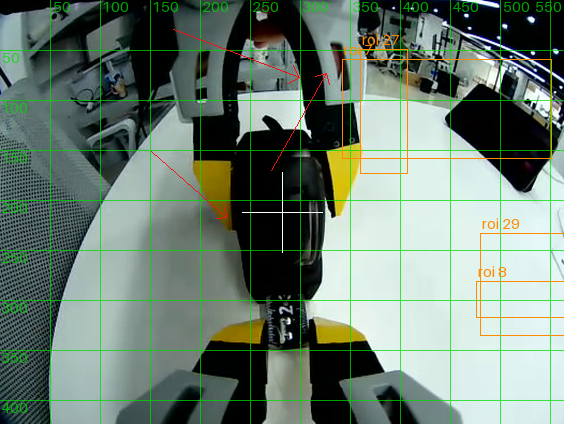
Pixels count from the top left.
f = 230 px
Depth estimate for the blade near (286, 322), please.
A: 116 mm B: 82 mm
A: 116 mm
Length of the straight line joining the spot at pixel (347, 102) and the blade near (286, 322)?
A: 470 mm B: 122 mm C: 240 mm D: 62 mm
B: 122 mm
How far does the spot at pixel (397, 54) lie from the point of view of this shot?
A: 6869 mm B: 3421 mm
B: 3421 mm
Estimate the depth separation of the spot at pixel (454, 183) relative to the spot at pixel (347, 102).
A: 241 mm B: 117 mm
B: 117 mm
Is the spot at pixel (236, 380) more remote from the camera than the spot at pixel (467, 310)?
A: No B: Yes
A: No
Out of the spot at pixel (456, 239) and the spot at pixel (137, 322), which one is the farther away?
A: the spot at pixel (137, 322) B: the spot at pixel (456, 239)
B: the spot at pixel (456, 239)
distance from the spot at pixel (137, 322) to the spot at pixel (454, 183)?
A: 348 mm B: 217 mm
A: 348 mm
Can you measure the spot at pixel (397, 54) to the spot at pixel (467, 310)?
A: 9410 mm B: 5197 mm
B: 5197 mm
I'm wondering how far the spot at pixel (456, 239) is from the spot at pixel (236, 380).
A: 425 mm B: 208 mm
B: 208 mm
